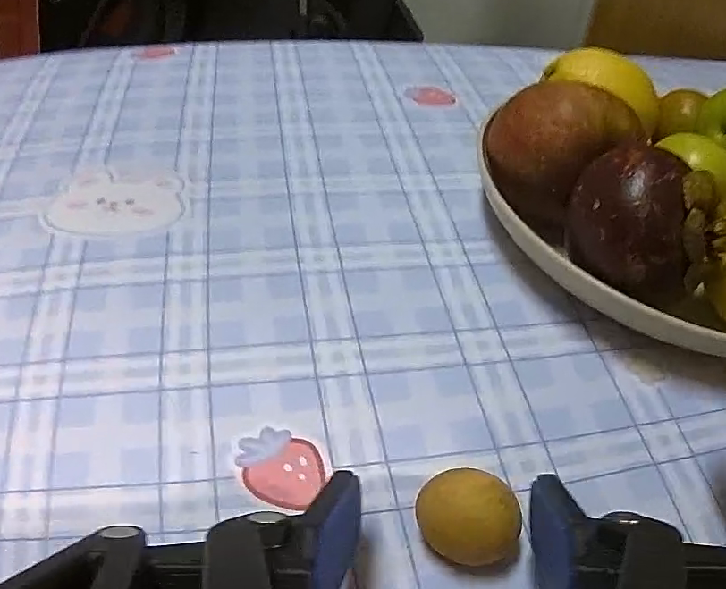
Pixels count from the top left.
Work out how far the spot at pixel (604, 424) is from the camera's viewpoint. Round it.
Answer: The depth is 8 inches.
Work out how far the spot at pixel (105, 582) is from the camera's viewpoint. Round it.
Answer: The depth is 3 inches.
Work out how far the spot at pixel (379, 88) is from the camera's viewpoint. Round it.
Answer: The depth is 14 inches.
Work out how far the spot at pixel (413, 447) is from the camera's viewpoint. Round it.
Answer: The depth is 8 inches.
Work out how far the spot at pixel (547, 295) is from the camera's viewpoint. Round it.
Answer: The depth is 10 inches.
